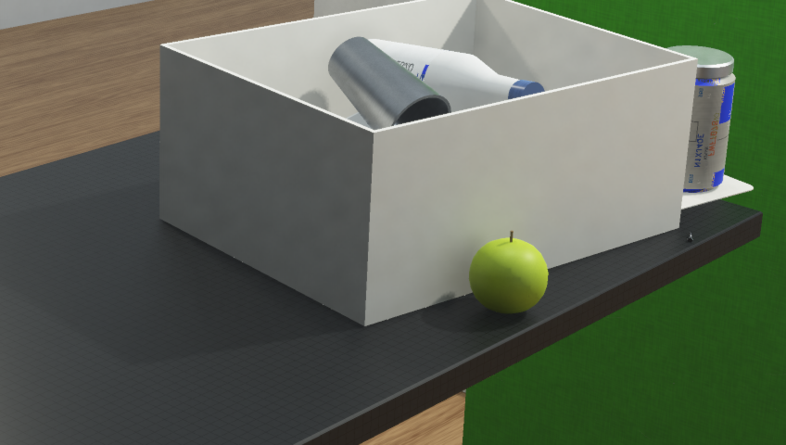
Between point (548,357) and the cup at (382,86), how far is it?
[a] 5.5 ft
[b] 3.2 ft
[b] 3.2 ft

I want the one farther from the camera, point (548,357) or point (490,245).
[a] point (490,245)
[b] point (548,357)
[b] point (548,357)

How far away does the cup at (382,86) sit from the point where this was shot?
[a] 28.5 ft
[b] 16.3 ft
[c] 9.3 ft
[d] 5.3 ft
[d] 5.3 ft

Compute the depth of point (157,100) in camera coordinates.
[a] 7.7 ft
[b] 15.6 ft
[c] 10.9 ft
[b] 15.6 ft

what is distance of point (9,309) to the camera
[a] 18.6 ft
[b] 5.1 ft
[c] 9.7 ft
[d] 35.8 ft
[b] 5.1 ft

Could you estimate how far point (115,260) is from the camera?
[a] 8.3 ft
[b] 3.5 ft
[c] 5.4 ft
[d] 2.3 ft
[c] 5.4 ft

What depth does the camera see point (259,136) at?
[a] 5.2 ft
[b] 10.3 ft
[a] 5.2 ft

How far from point (157,100) is point (652,166)?
[a] 25.7 ft
[b] 16.3 ft
[c] 6.6 ft
[d] 10.3 ft
[d] 10.3 ft

